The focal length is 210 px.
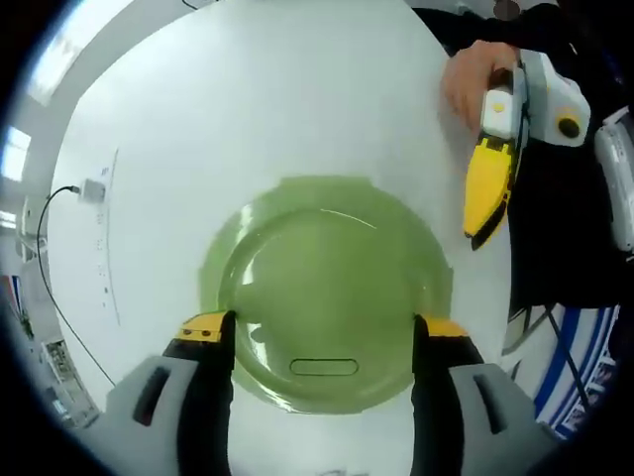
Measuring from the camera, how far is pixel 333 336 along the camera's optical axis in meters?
0.117

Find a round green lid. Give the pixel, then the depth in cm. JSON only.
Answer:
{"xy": [327, 288], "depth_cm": 12.0}

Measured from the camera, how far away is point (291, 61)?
0.682ft

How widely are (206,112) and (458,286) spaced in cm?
36.2

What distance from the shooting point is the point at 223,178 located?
0.643ft

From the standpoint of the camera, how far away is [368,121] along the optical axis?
0.201 meters

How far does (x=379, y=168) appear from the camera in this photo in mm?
198

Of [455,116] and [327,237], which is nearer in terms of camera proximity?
[327,237]

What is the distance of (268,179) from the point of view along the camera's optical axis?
0.195 meters

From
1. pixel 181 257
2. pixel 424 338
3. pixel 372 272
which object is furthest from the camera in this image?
pixel 181 257

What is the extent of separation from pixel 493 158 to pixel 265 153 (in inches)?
7.81

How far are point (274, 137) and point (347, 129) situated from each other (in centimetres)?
7.6

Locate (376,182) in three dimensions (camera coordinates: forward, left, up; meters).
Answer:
(0.196, -0.052, 0.047)

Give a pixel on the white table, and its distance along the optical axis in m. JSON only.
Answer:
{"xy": [247, 100], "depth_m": 0.203}

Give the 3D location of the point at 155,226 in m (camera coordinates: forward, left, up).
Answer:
(0.193, 0.204, 0.005)

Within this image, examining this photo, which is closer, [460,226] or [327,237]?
[327,237]

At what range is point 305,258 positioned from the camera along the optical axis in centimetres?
12.1

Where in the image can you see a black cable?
(41,229)

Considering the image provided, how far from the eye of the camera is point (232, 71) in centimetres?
20.7

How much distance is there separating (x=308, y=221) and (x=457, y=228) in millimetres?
169
